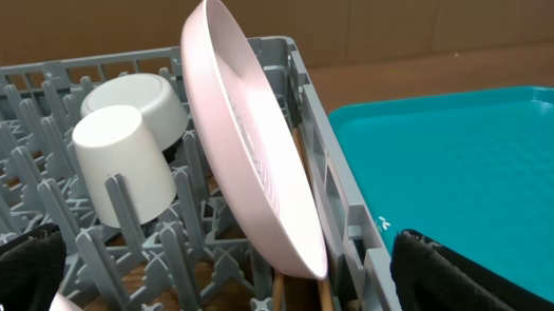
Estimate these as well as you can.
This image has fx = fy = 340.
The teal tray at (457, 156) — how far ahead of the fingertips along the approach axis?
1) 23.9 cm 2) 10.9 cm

1

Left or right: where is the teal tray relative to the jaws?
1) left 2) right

2

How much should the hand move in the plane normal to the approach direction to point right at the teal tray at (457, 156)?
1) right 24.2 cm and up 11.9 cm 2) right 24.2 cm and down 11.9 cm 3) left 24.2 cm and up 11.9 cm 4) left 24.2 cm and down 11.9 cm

2

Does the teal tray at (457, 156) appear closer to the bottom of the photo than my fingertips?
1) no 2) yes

1

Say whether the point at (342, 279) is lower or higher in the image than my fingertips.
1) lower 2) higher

1

